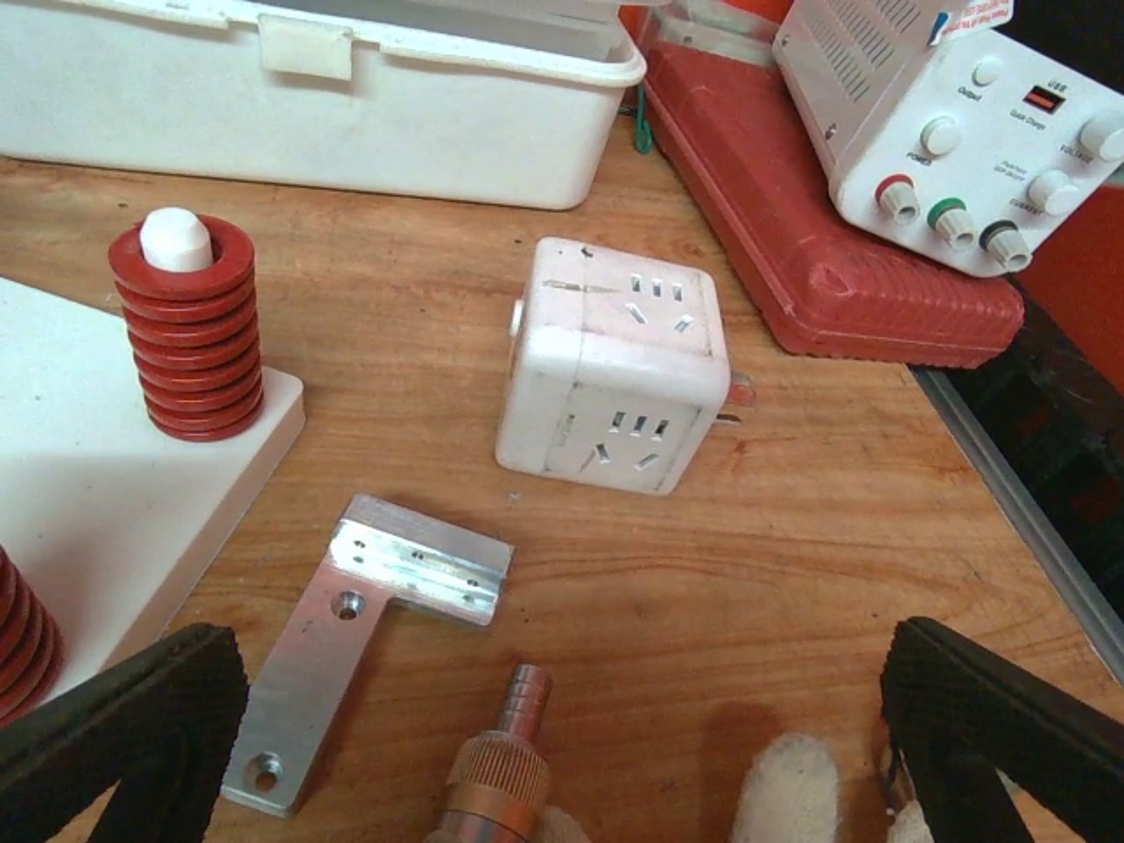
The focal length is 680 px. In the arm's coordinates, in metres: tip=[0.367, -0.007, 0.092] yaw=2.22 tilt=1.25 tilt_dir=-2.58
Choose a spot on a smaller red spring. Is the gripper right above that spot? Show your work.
Smaller red spring: at (188, 320)
Going straight down, the gripper lands at: (496, 780)
Error right in the image ≈ -0.081 m
Error up in the image ≈ 0.077 m
Image right, in the arm's axes = (cos(yaw), sin(yaw)) = (cos(2.22), sin(2.22)) = (-0.605, 0.797)
Image up, in the arm's axes = (-sin(yaw), cos(yaw)) = (-0.797, -0.605)
Move = error right * image right + error up * image up = -0.081 * (-0.605, 0.797) + 0.077 * (-0.797, -0.605) = (-0.012, -0.111) m
Target = tip + move = (0.367, -0.007) + (-0.012, -0.111) = (0.355, -0.118) m
Length of the move = sqrt((-0.012)^2 + (-0.111)^2) = 0.112 m
Lined up (within 0.02 m)? 0.112 >= 0.02, so no
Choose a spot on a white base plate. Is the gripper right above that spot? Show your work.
White base plate: at (118, 510)
Going straight down, the gripper lands at: (496, 780)
Error right in the image ≈ -0.096 m
Error up in the image ≈ 0.054 m
Image right, in the arm's axes = (cos(yaw), sin(yaw)) = (cos(2.22), sin(2.22)) = (-0.605, 0.797)
Image up, in the arm's axes = (-sin(yaw), cos(yaw)) = (-0.797, -0.605)
Move = error right * image right + error up * image up = -0.096 * (-0.605, 0.797) + 0.054 * (-0.797, -0.605) = (0.015, -0.109) m
Target = tip + move = (0.367, -0.007) + (0.015, -0.109) = (0.382, -0.116) m
Length of the move = sqrt(0.015^2 + (-0.109)^2) = 0.110 m
Lined up (within 0.02 m)? 0.110 >= 0.02, so no
